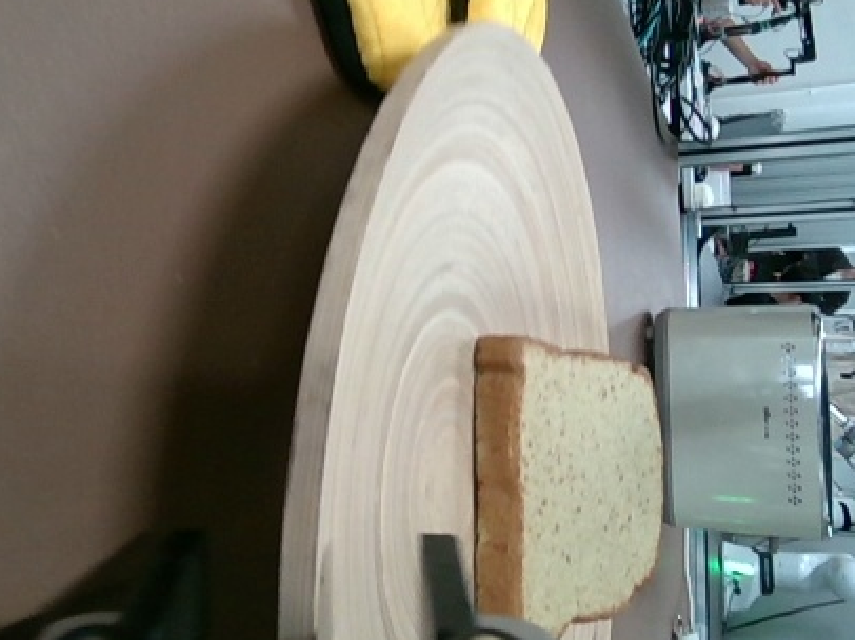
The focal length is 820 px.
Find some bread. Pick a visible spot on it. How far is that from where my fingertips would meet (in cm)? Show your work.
Where the fingertips would meet: pixel (313, 576), depth ≈ 16.4 cm
Bread: pixel (565, 417), depth ≈ 32.0 cm
Ahead = object depth − fingertip depth = 32.0 − 16.4 = 15.6 cm
Right of the fingertips ≈ 8.9 cm
Down from the fingertips ≈ -0.3 cm
Total distance = √(ahead² + right² + down²) = √(15.6² + 8.9² + (-0.3)²) = 18.0 cm
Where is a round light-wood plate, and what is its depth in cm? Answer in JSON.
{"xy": [464, 238], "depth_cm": 27.6}
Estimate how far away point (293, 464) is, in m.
0.142
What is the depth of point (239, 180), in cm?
18.9
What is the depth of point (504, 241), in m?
0.305
